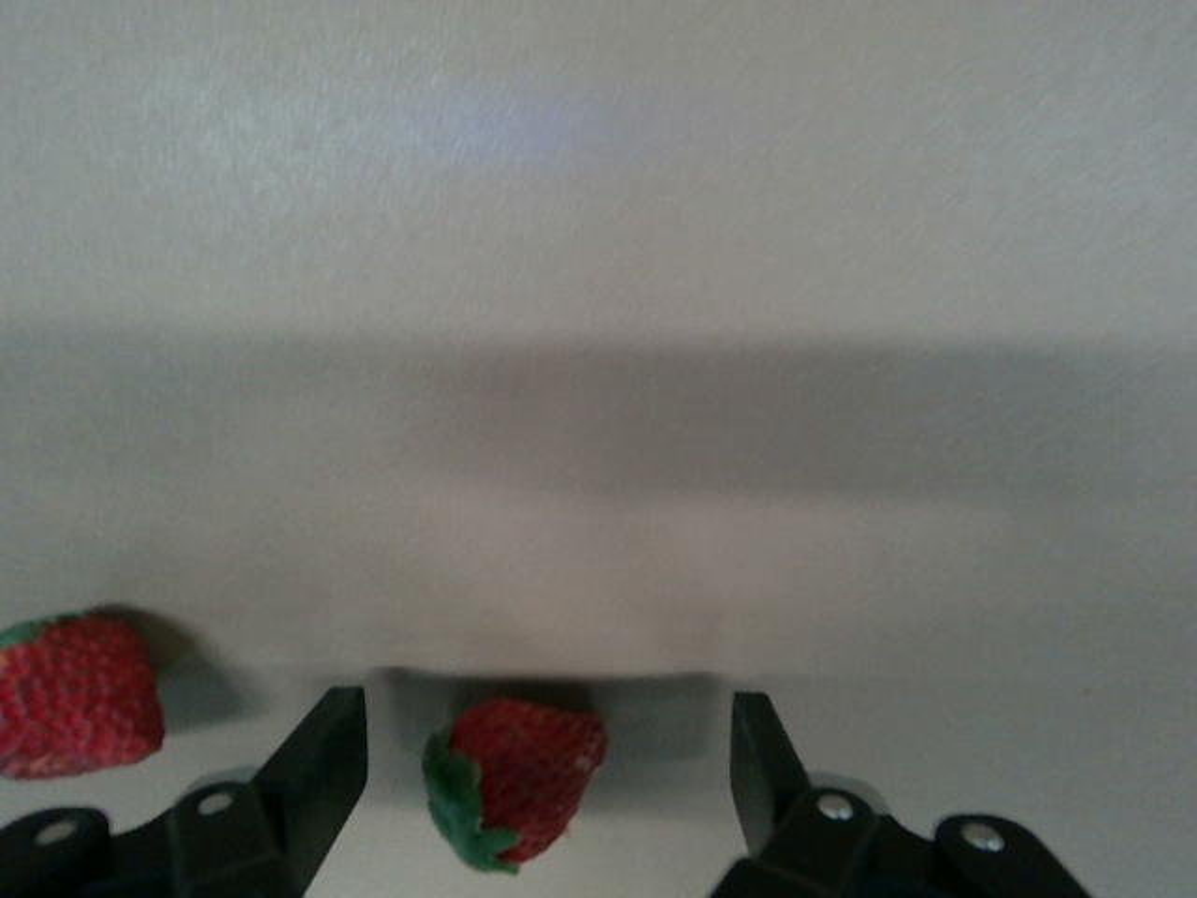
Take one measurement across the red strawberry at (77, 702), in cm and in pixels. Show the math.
Real size ≈ 3.1 cm
Opposite edges: (70, 616), (84, 771)
Apparent size = √((84 − 70)² + (771 − 616)²) = 156 px
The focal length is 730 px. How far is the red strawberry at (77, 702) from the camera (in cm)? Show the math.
Depth = focal length × real size / apparent size = 730 × 3.1 / 156 = 14.5 cm
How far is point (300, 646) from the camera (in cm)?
15.6
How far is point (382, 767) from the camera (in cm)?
16.3
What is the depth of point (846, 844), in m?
0.10
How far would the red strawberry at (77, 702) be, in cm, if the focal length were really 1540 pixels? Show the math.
Depth = focal length × real size / apparent size = 1540 × 3.1 / 156 = 30.6 cm
